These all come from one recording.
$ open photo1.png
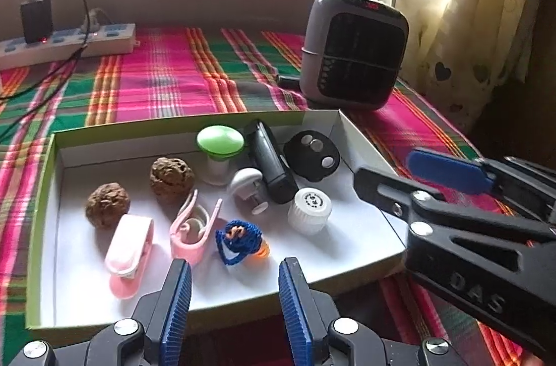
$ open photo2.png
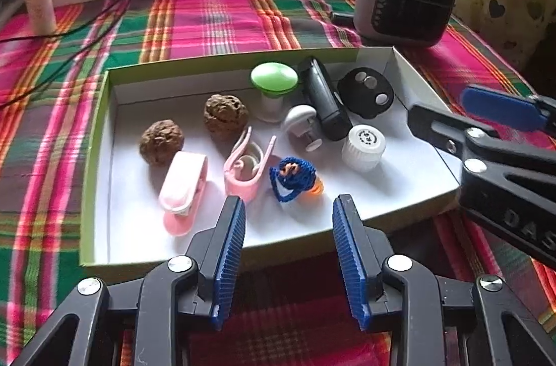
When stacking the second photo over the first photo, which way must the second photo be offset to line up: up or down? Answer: down
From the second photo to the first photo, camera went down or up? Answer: up
